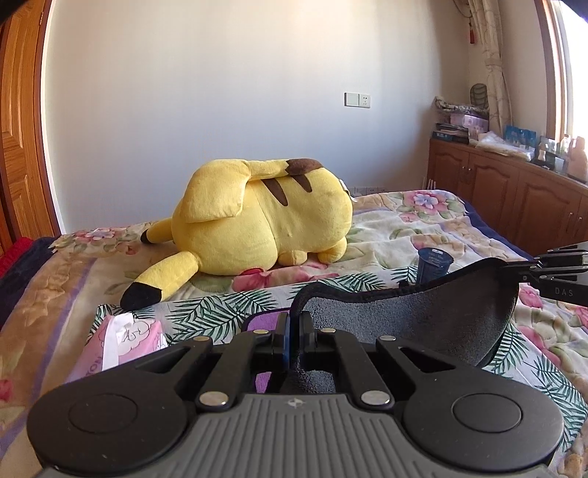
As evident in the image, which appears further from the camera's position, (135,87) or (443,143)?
(443,143)

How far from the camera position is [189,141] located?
1276mm

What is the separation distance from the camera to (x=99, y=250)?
56.1 centimetres

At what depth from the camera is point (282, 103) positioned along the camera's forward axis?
1.306 meters

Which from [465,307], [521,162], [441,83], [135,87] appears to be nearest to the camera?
[465,307]

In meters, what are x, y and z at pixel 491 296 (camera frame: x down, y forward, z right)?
(0.041, 0.217, 0.191)

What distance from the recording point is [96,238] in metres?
0.609

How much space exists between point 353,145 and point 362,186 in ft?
0.880

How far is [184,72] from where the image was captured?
108.9cm

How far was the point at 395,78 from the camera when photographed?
1.350 meters

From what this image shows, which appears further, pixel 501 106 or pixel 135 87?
pixel 501 106

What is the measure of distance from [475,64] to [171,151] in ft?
6.956

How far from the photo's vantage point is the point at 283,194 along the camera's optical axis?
52.9 centimetres

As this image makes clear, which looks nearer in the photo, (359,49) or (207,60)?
(207,60)

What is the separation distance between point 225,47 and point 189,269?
1.270 meters

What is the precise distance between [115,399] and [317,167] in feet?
1.848

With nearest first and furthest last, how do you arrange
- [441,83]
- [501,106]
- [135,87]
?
[135,87] → [501,106] → [441,83]

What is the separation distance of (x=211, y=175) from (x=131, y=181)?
45.29 inches

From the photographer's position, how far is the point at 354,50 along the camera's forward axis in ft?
4.023

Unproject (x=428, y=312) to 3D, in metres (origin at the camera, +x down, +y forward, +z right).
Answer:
(0.048, 0.207, 0.110)

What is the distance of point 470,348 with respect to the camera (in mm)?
192

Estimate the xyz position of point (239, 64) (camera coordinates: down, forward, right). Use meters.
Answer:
(-0.983, 1.145, -0.299)

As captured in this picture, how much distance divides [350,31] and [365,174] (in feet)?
2.989
